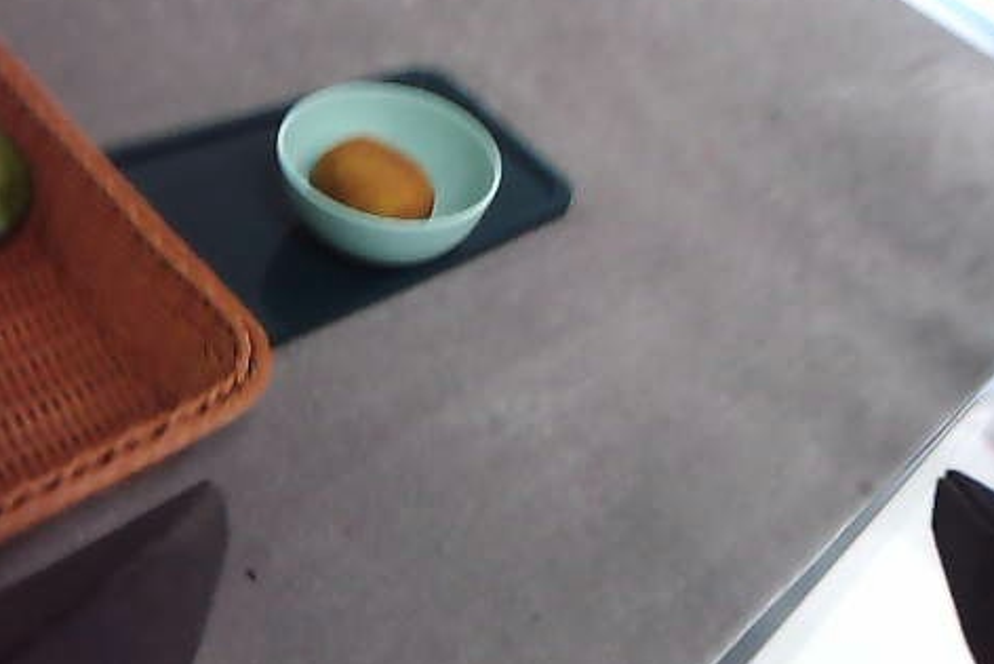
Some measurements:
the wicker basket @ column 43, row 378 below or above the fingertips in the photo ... above
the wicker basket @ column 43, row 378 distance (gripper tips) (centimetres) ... 38.5
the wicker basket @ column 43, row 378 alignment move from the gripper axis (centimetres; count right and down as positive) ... -24.0, 12.1
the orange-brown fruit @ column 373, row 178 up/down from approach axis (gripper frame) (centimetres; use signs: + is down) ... 6.4
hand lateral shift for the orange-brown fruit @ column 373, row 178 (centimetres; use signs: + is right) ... -11.7
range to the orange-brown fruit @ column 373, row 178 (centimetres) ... 52.5
